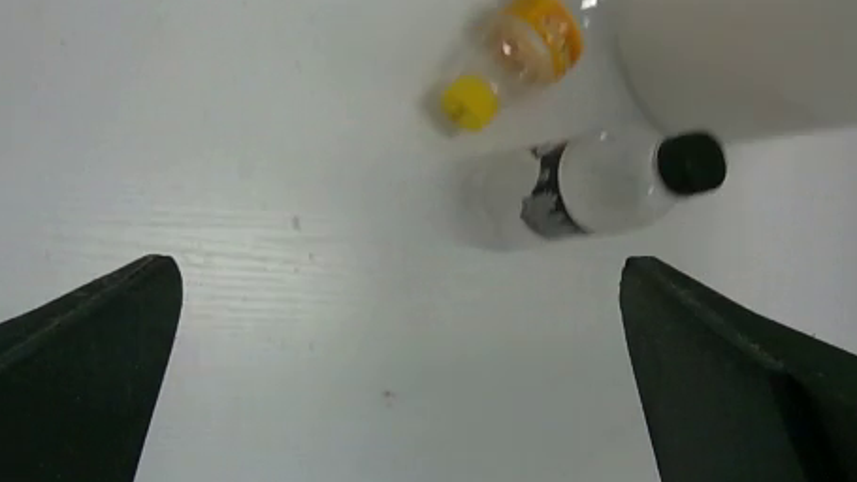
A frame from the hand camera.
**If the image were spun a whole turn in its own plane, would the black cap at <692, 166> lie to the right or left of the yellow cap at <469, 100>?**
right

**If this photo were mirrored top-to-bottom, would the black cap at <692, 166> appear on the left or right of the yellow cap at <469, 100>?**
right

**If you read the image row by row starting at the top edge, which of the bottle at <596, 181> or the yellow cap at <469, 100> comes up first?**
the yellow cap

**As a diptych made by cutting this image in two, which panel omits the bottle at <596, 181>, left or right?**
left

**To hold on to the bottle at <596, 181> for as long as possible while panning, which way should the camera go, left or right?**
right

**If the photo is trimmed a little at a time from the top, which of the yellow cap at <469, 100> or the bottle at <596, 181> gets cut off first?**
the yellow cap

